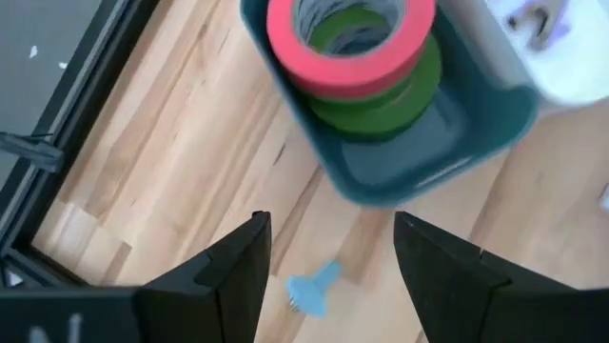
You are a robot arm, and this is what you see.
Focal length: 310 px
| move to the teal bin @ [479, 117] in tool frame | Right 13 cm, up 1 cm and forward 16 cm |
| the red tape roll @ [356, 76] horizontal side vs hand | Right |
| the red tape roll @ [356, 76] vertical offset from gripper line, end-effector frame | Up 5 cm |
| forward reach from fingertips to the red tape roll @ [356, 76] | 12 cm |
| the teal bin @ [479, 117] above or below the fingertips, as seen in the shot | Above |
